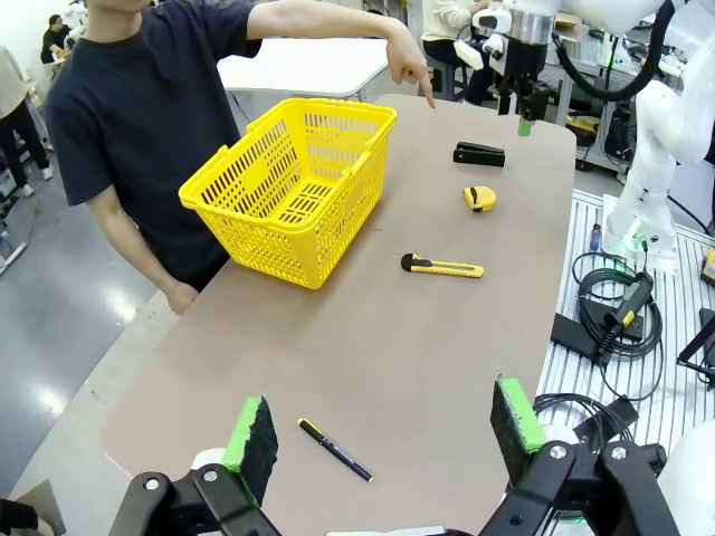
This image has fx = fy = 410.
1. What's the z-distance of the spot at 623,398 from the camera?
About 62.2 cm
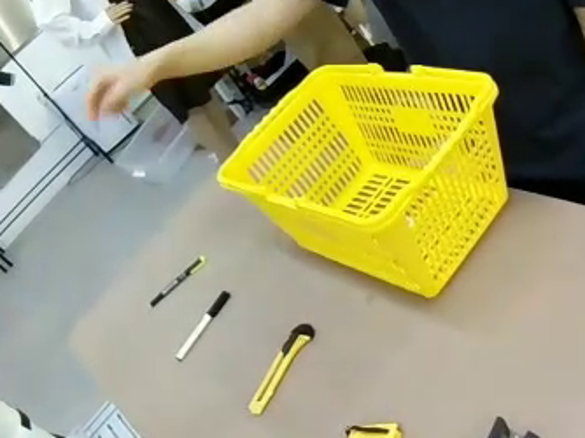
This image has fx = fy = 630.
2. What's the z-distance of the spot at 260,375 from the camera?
About 86.5 cm
